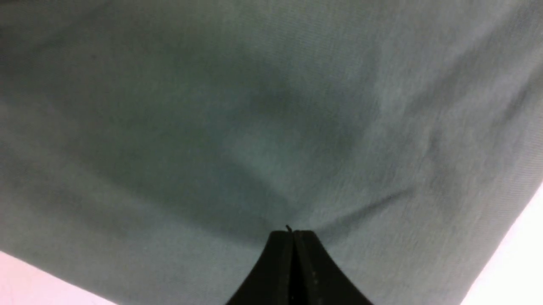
Seen from the camera, pixel 484,69 lies at a depth of 134 mm.
Seen from the camera, pixel 197,263 lies at a depth of 178 mm.
Seen from the camera, pixel 414,142 lies at a depth of 148 mm.
Seen from the camera, pixel 31,199 lies at a depth of 176 mm.
